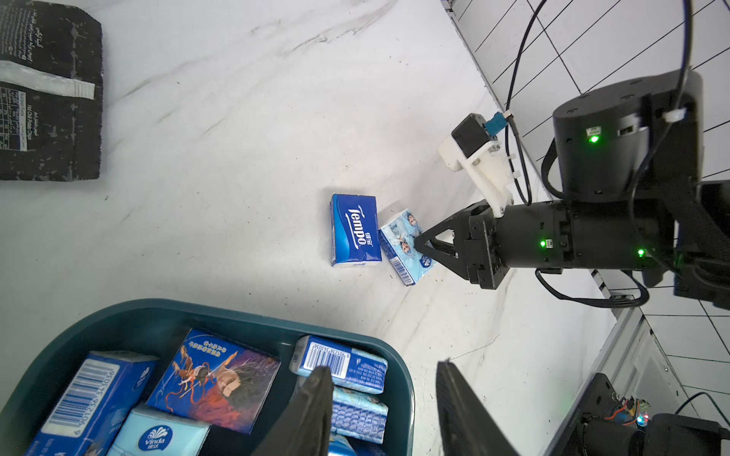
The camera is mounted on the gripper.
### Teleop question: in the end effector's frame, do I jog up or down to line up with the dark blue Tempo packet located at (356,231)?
down

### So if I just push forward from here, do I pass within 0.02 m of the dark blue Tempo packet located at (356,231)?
no

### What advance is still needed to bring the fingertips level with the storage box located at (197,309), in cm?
6.7 cm

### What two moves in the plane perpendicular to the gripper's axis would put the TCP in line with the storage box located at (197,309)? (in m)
left by 0.121 m, down by 0.034 m

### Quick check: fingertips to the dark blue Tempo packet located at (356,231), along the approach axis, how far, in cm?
18.1 cm

